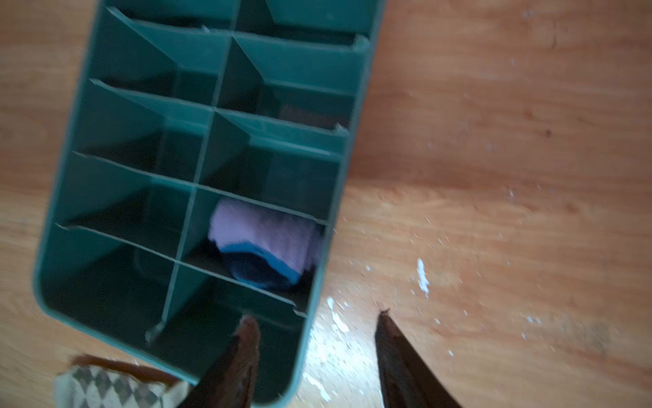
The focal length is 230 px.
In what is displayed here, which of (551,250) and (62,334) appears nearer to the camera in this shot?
(551,250)

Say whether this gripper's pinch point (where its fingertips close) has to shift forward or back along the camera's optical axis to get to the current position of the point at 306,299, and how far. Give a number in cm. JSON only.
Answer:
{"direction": "forward", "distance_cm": 7.3}

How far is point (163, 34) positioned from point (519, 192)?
1.148 feet

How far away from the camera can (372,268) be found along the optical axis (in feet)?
0.726

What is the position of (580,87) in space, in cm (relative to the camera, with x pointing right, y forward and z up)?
(22.8, 19.8, 8.9)

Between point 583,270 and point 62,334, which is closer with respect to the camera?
point 583,270

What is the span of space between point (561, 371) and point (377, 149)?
0.234m

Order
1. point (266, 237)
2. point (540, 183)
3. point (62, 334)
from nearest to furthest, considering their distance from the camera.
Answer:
1. point (266, 237)
2. point (540, 183)
3. point (62, 334)

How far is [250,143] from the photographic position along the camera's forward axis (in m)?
0.250

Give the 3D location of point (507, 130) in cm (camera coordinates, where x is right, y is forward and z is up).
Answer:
(17.2, 20.6, 5.6)

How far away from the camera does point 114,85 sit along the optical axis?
21.6cm

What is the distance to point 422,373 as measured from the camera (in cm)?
6.4

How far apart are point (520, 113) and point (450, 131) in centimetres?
5.9

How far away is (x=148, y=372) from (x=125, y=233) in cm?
15.8

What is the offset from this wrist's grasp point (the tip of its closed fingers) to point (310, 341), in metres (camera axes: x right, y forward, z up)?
(-0.007, 0.134, -0.084)

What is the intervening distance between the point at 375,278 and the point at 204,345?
0.158 meters

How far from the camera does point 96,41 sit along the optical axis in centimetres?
19.7

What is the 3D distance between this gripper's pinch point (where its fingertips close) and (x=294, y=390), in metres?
0.084

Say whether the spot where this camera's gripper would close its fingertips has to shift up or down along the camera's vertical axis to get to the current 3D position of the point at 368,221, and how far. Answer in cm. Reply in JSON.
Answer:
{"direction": "up", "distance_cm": 2.8}

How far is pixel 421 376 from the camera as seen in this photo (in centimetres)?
6.3

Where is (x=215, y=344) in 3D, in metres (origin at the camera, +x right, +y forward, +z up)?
(-0.086, 0.193, -0.116)

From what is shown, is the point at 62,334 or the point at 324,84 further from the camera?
the point at 62,334

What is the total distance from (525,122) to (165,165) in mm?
374

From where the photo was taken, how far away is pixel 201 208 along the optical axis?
0.639 feet

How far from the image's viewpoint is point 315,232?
18.1 cm

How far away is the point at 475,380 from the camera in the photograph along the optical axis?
0.201m

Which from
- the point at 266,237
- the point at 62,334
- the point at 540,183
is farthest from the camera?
the point at 62,334
